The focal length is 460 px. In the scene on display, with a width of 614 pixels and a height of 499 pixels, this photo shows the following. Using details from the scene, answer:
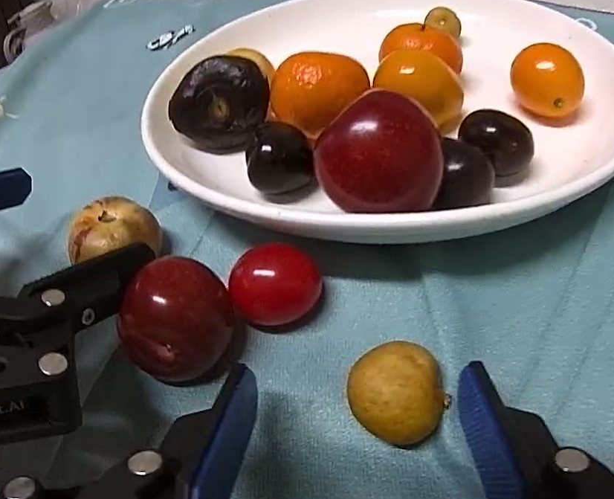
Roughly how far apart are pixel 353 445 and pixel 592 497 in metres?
0.073

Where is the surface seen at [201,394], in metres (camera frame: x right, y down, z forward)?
(-0.035, 0.047, 0.141)

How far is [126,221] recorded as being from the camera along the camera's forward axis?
0.170 metres

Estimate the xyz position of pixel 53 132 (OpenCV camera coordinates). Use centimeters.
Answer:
(-19.5, -8.8, 30.2)

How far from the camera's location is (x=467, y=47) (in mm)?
258

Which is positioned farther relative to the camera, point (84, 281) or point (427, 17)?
point (427, 17)

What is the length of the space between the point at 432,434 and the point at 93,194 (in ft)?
0.676

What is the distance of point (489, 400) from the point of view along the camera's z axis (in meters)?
0.094

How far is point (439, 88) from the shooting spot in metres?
0.185

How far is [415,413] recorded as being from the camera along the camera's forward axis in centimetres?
10.8

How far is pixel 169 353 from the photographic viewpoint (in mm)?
129

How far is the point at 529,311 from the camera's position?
0.454 ft

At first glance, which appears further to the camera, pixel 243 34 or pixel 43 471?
pixel 243 34

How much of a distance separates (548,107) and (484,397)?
15.4cm

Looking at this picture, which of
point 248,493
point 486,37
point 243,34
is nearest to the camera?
point 248,493

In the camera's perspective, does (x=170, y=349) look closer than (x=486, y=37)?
Yes

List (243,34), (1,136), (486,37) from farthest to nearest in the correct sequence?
(1,136)
(243,34)
(486,37)

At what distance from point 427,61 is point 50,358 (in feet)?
0.595

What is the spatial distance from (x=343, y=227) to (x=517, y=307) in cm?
6.5

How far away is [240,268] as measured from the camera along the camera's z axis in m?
0.150

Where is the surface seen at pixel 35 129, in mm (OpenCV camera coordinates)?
(-223, -96, 315)

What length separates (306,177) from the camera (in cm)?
17.7

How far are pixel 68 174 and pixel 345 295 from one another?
19.7 cm
